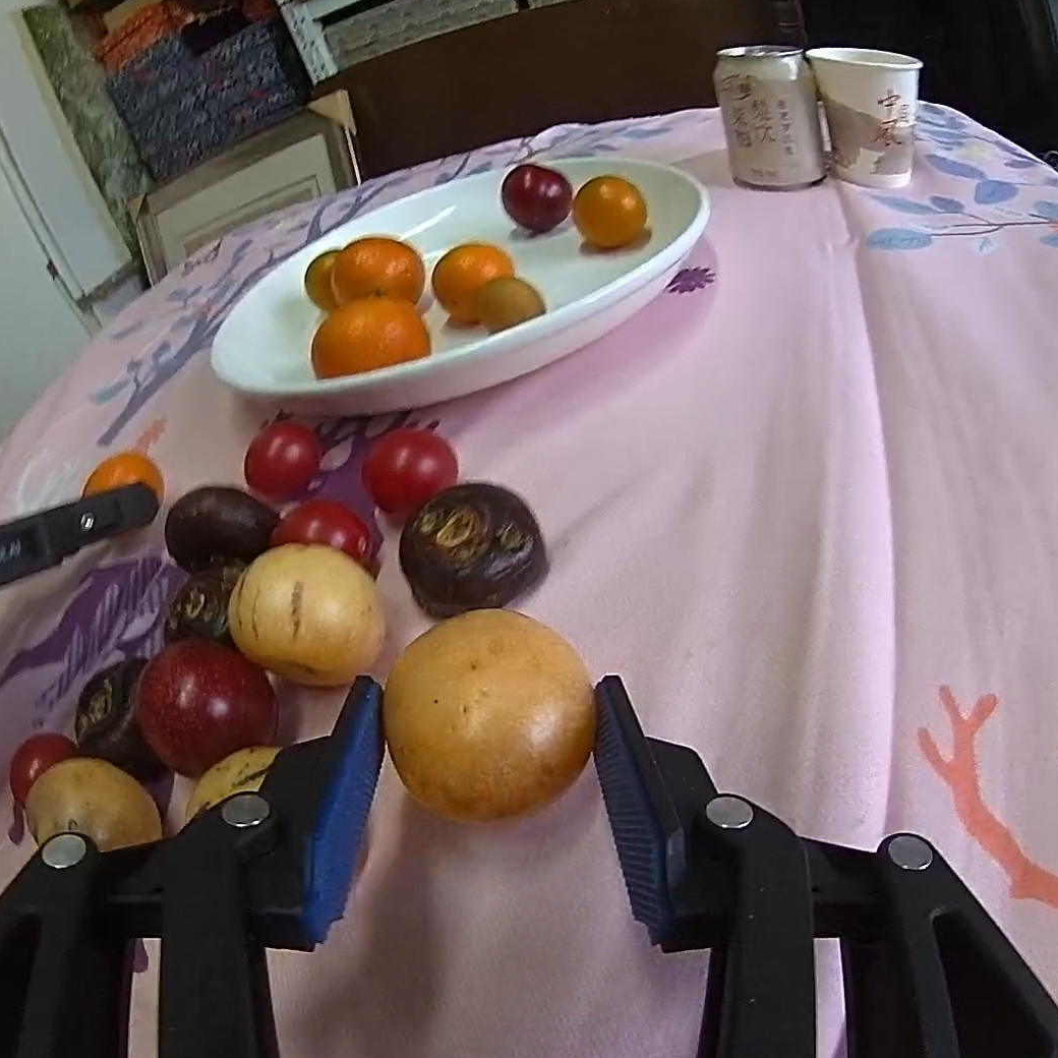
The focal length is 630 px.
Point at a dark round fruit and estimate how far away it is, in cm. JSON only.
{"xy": [472, 550], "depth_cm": 16.2}
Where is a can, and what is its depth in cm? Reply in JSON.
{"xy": [766, 86], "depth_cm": 26.9}
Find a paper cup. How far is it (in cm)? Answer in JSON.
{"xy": [868, 92], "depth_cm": 23.9}
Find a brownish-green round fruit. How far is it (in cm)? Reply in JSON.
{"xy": [488, 702], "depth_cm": 10.7}
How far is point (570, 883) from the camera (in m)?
0.115
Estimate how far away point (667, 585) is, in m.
0.158
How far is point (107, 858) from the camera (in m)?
0.065
